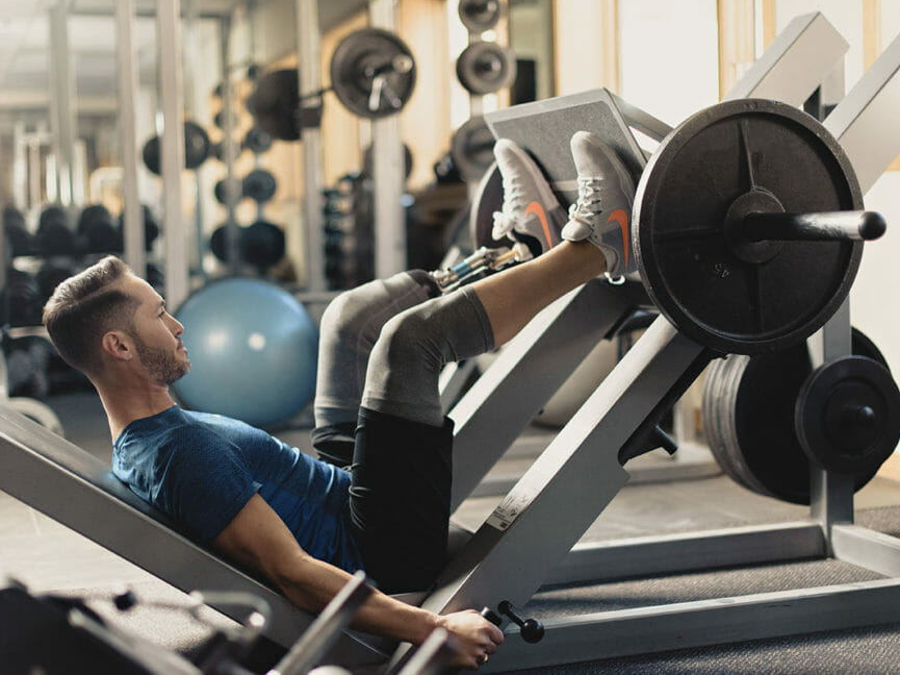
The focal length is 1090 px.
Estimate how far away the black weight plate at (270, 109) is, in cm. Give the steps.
Endpoints: (284, 68), (284, 141)
Real size ≈ 39.4 cm
Apparent size = 141 - 68 = 73 px
Distance from the camera = focal length · real size / apparent size = 1090 · 39.4 / 73 = 588.3 cm
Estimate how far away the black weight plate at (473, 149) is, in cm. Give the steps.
Endpoints: (473, 115), (473, 182)
Real size ≈ 30.9 cm
Apparent size = 182 - 115 = 67 px
Distance from the camera = focal length · real size / apparent size = 1090 · 30.9 / 67 = 502.7 cm
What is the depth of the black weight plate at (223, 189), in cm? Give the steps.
Endpoints: (213, 191), (243, 191)
Real size ≈ 20.2 cm
Apparent size = 243 - 213 = 30 px
Distance from the camera = focal length · real size / apparent size = 1090 · 20.2 / 30 = 733.9 cm
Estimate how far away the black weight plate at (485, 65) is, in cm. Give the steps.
Endpoints: (455, 69), (515, 69)
Real size ≈ 28.0 cm
Apparent size = 515 - 455 = 60 px
Distance from the camera = focal length · real size / apparent size = 1090 · 28.0 / 60 = 508.7 cm
